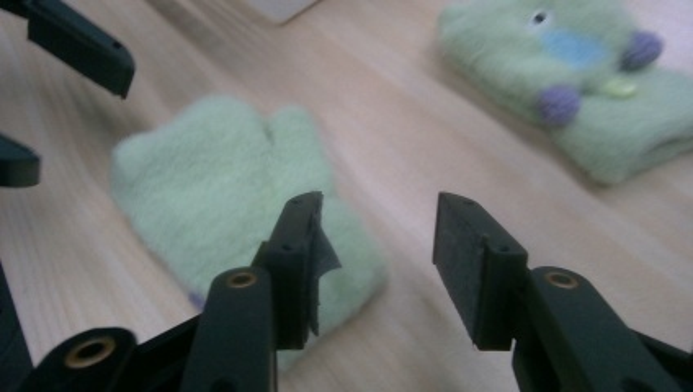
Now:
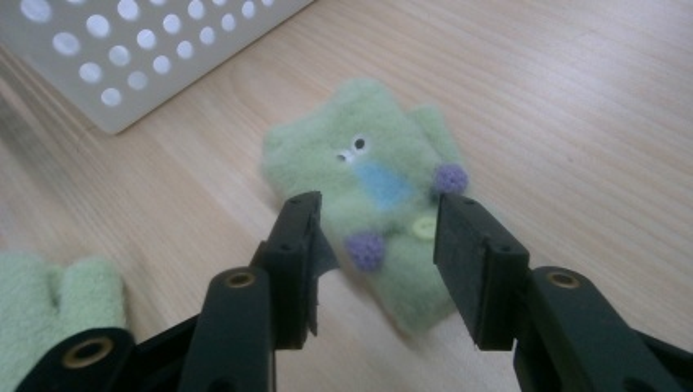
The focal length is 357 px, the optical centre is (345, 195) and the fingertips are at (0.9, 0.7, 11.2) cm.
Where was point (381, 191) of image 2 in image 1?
[571, 53]
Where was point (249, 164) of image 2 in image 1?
[412, 47]
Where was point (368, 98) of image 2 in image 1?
out of view
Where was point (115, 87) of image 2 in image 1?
out of view
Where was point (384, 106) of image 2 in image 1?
out of view
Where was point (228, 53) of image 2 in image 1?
out of view
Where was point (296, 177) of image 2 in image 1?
[484, 40]
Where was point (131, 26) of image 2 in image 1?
out of view
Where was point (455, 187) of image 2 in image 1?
[651, 51]
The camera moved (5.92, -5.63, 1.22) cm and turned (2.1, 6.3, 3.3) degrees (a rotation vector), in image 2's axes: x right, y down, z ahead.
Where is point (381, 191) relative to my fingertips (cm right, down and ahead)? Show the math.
Same point in image 1: (571, 53)
Lens distortion: small
With the camera's turn undone = (571, 53) rotated by (-2.1, -6.3, -3.3) degrees = (509, 65)
Shift in x = 509 - 381 = 128 px
Pixels from centre = 509 - 345 = 164 px
Depth = (focal length × move right - pixels from centre × move ahead) / shift = (357 × 5.92 - 164 × 1.22) / 128 = (2113.44 - 200.08) / 128 = 1913.36 / 128 = 14.9 cm
Right of the camera = (x - centre x) × depth / focal length = (381 - 345) × 14.9 / 357 = 1.5 cm
Down from the camera = (y - centre y) × depth / focal length = (191 - 195) × 14.9 / 357 = -0.2 cm
Offset = (right, down, depth) - fingertips = (1.5, -0.2, 14.9) - (0.9, 0.7, 11.2) = (0.6, -0.9, 3.7) cm
Between the fingers? no
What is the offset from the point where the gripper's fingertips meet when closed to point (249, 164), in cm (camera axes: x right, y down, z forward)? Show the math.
Same point in image 1: (412, 47)
Lens distortion: small
With the camera's turn undone = (412, 47) rotated by (-2.1, -6.3, -3.3) degrees = (363, 62)
Shift in x = 363 - 249 = 114 px
Pixels from centre = 363 - 345 = 18 px
Depth = (focal length × move right - pixels from centre × move ahead) / shift = (357 × 5.92 - 18 × 1.22) / 114 = (2113.44 - 21.96) / 114 = 2091.48 / 114 = 18.3 cm
Right of the camera = (x - centre x) × depth / focal length = (249 - 345) × 18.3 / 357 = -4.9 cm
Down from the camera = (y - centre y) × depth / focal length = (164 - 195) × 18.3 / 357 = -1.6 cm
Offset = (right, down, depth) - fingertips = (-4.9, -1.6, 18.3) - (0.9, 0.7, 11.2) = (-5.8, -2.3, 7.1) cm
Between the fingers? no
